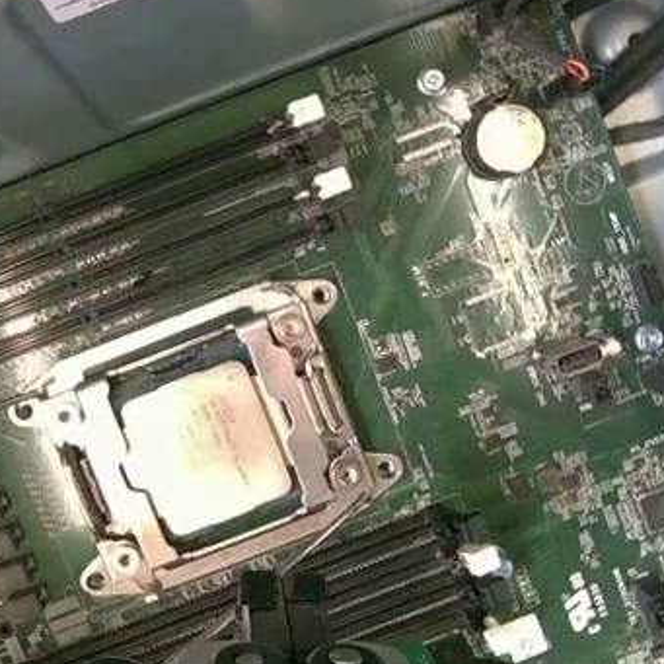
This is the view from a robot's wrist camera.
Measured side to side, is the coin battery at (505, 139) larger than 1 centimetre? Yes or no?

Yes

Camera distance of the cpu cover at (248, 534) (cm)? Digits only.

22.5

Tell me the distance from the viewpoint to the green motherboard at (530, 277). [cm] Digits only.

22.9

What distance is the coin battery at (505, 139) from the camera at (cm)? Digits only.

21.9

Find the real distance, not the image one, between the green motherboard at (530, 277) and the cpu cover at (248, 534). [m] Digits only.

0.112

